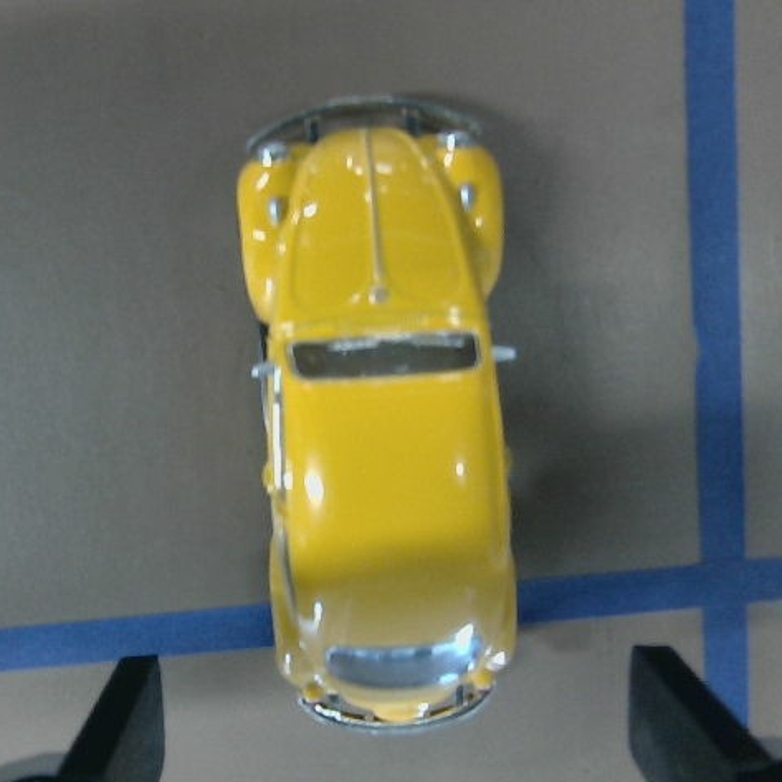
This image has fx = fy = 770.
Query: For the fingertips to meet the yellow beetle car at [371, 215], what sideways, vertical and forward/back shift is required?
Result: Left by 5 millimetres, up by 92 millimetres, back by 20 millimetres
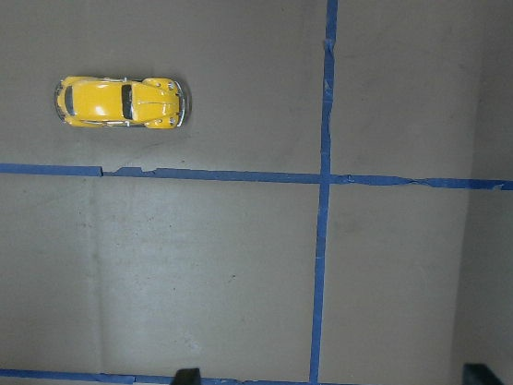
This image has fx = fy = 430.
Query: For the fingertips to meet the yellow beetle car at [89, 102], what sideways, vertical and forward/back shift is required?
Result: Left by 209 millimetres, up by 143 millimetres, forward by 261 millimetres
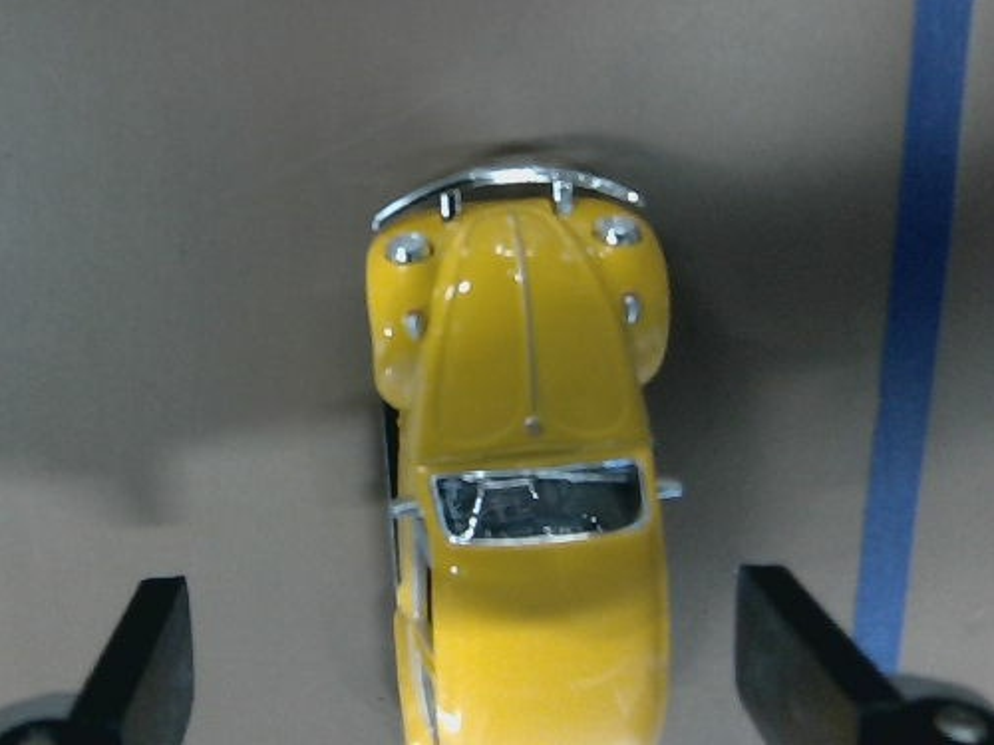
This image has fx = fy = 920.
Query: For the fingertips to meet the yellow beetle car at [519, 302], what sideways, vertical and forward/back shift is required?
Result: Right by 9 millimetres, up by 54 millimetres, back by 11 millimetres
